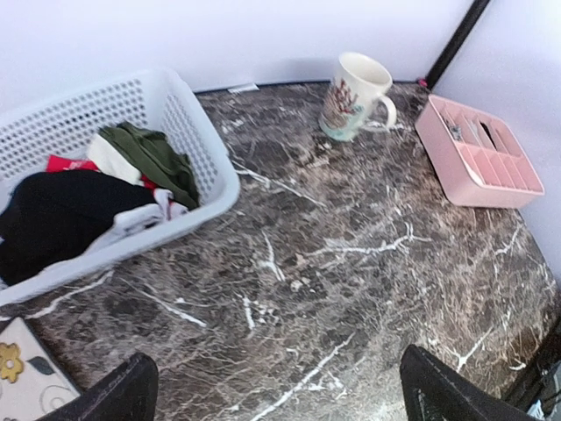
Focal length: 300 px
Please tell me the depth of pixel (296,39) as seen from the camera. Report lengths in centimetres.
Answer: The range from the camera to pixel (296,39) is 52 cm.
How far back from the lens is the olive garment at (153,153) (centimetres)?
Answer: Seen from the camera, the olive garment at (153,153) lies at a depth of 37 cm.
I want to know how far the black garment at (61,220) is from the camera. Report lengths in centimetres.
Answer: From the lens, the black garment at (61,220) is about 31 cm away.
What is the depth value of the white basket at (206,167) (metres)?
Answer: The distance between the lens and the white basket at (206,167) is 0.34 m.
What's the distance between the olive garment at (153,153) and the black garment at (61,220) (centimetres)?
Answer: The olive garment at (153,153) and the black garment at (61,220) are 15 cm apart.
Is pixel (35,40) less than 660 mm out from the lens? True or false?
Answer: True
